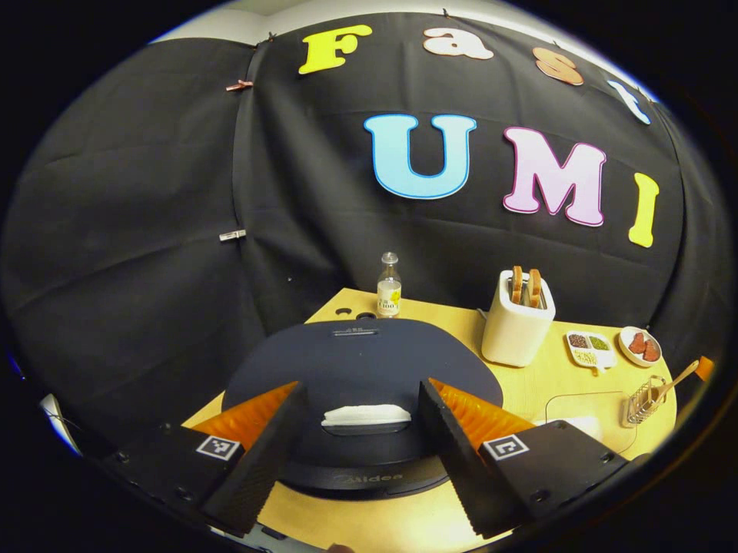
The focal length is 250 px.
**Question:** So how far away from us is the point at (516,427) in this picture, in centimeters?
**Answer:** about 7.4 cm

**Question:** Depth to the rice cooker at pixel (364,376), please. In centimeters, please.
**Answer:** about 17.2 cm

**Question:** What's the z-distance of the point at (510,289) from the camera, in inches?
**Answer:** about 19.0 in

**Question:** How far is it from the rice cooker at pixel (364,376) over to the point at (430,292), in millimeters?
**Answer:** about 613 mm

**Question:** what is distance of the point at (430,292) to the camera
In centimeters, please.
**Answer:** about 75.2 cm

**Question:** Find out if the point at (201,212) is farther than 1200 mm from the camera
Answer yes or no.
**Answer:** no

